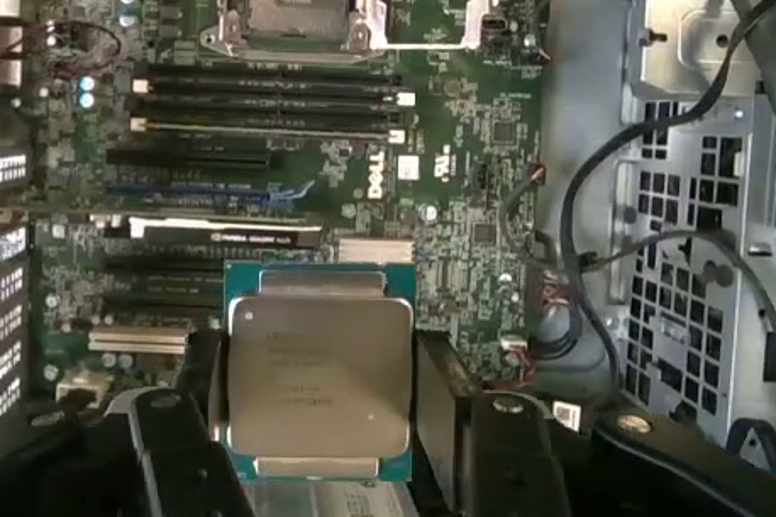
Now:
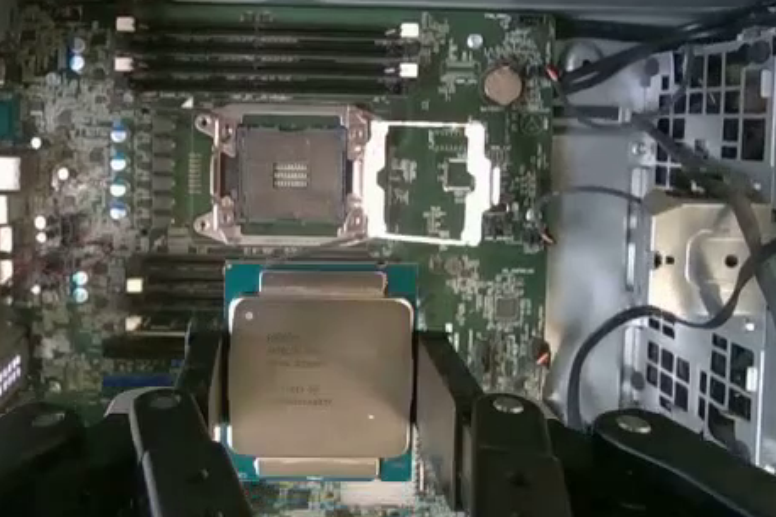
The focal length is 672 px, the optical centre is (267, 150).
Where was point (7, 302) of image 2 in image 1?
[15, 104]
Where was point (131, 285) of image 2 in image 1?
[136, 86]
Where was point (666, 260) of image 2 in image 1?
[660, 37]
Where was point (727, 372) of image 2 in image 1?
[716, 168]
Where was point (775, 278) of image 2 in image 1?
[764, 41]
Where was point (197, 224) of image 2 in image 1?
[203, 38]
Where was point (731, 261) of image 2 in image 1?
[721, 41]
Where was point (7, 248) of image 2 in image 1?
[17, 48]
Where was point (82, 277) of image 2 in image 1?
[89, 83]
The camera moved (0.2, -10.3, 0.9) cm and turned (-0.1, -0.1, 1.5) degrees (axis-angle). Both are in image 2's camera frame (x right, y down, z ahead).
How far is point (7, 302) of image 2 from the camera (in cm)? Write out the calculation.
Same point in image 1: (15, 104)
Lens distortion: small
With the camera's turn undone = (15, 104) rotated by (0.1, 0.1, -1.5) degrees = (15, 109)
Shift in y = 109 - 302 = -193 px
Pixels from centre = 109 - 150 = -41 px
Depth = (focal length * move down - pixels from centre * move ahead) / shift = (672 * (-10.3) - (-41) * 0.9) / (-193) = (-6921.6 - (-36.9)) / (-193) = -6884.7 / (-193) = 35.7 cm
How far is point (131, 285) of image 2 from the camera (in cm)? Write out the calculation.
Same point in image 1: (136, 86)
Lens distortion: small
With the camera's turn undone = (136, 86) rotated by (0.1, 0.1, -1.5) degrees = (136, 88)
Shift in y = 88 - 285 = -197 px
Pixels from centre = 88 - 150 = -62 px
Depth = (focal length * move down - pixels from centre * move ahead) / shift = (672 * (-10.3) - (-62) * 0.9) / (-197) = (-6921.6 - (-55.8)) / (-197) = -6865.8 / (-197) = 34.9 cm
